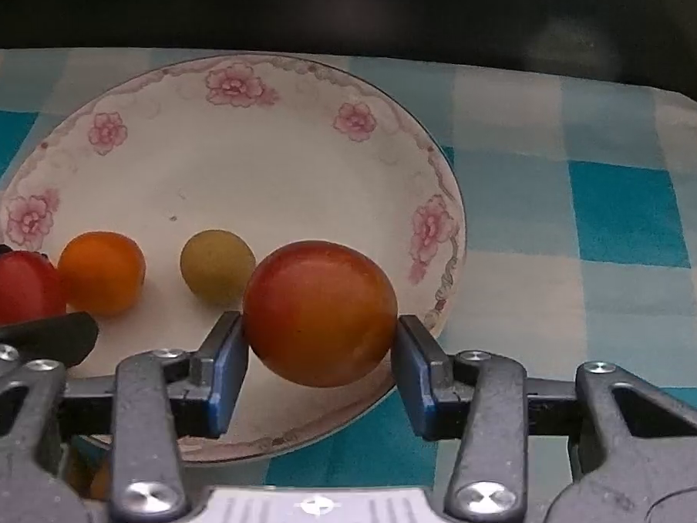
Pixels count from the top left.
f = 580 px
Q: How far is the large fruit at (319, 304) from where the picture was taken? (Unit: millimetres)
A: 125mm
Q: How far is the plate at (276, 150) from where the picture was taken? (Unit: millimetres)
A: 255mm
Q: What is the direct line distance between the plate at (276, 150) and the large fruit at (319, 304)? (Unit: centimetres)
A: 13.9cm
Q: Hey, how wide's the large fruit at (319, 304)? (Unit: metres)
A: 0.036m
